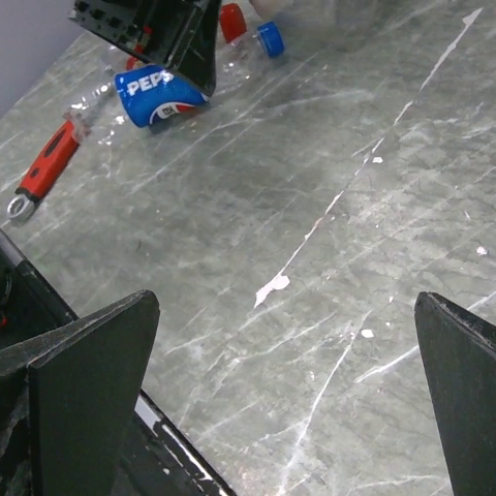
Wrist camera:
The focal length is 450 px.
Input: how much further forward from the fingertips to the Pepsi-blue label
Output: Looks like 31.1 centimeters.
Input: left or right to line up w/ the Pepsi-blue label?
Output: Left, judging by the image.
